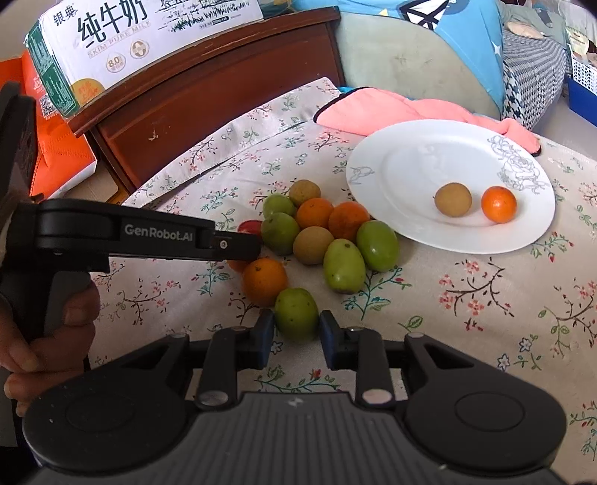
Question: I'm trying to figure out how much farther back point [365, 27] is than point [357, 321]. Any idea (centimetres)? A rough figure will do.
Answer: about 20 cm

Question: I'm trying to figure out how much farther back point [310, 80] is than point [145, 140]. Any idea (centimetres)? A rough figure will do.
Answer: about 11 cm

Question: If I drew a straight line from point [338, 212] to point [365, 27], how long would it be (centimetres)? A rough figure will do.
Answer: about 42 cm

